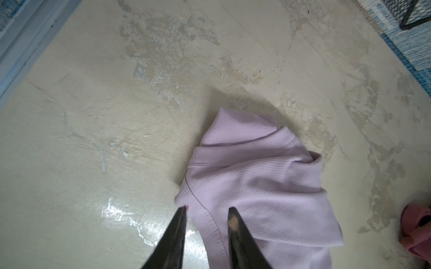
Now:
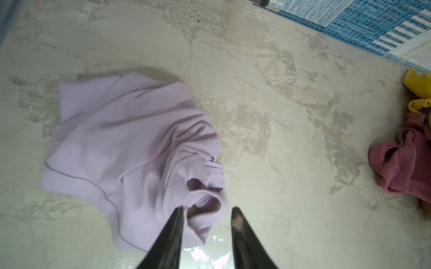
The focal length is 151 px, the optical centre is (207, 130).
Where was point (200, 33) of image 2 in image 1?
[306, 26]
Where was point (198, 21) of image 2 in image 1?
[308, 11]
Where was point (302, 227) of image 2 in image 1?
hidden
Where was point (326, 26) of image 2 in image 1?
[418, 70]
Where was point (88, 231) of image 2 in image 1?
[152, 184]
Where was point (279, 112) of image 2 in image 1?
[345, 140]
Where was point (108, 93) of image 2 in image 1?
moved
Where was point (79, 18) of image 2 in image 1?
out of view
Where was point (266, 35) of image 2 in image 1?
[363, 55]
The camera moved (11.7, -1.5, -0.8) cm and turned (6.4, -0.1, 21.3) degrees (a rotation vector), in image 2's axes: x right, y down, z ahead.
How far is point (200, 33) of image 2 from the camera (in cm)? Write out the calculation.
In image 1: (306, 26)
Lens distortion: small, but non-square pixels can throw off triangulation
Depth ≈ 28.7 cm
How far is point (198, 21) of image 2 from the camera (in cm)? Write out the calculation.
In image 1: (308, 11)
Lens distortion: small, but non-square pixels can throw off triangulation
Depth ≈ 29.0 cm
